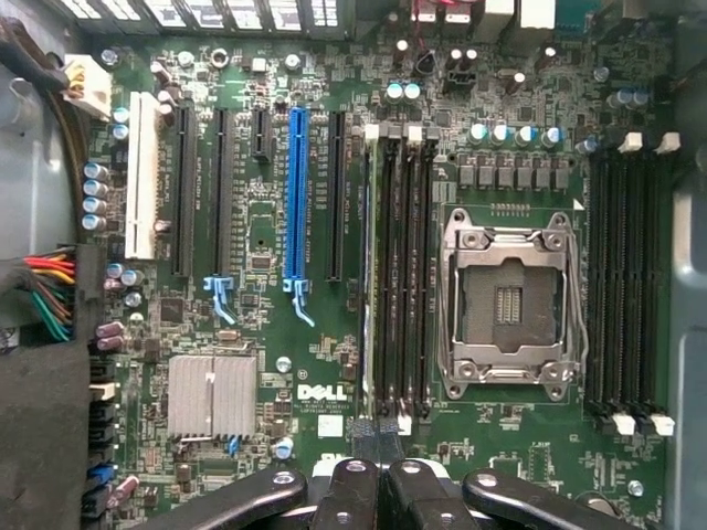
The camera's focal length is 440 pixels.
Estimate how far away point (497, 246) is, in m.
0.229
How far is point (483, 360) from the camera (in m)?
0.231
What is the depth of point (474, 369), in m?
0.231
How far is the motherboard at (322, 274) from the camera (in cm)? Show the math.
Actual size ≈ 30.3 cm
Opposite edges: (106, 274), (667, 274)
Size in the image = 667 − 106 = 561 px
Depth = focal length × actual size / size in the image = 440 × 30.3 / 561 = 23.8 cm
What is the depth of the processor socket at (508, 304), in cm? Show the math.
Actual size ≈ 8.3 cm
Opposite edges: (507, 383), (510, 229)
Size in the image = √((510 − 507)² + (383 − 229)²) = 154 px
Depth = focal length × actual size / size in the image = 440 × 8.3 / 154 = 23.7 cm
